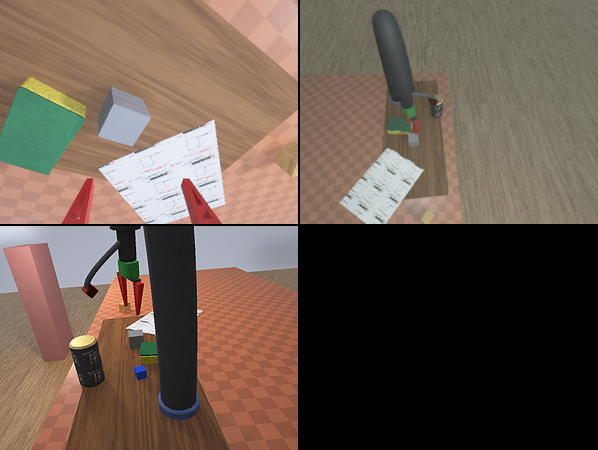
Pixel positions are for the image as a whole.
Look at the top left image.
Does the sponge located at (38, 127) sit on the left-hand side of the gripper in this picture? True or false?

true

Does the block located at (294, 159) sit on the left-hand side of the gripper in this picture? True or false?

false

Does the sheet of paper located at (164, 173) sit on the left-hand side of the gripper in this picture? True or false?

false

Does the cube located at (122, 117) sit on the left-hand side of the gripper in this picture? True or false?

true

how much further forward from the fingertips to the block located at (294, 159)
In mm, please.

132 millimetres

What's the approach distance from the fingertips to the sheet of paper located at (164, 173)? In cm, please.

13.8 centimetres

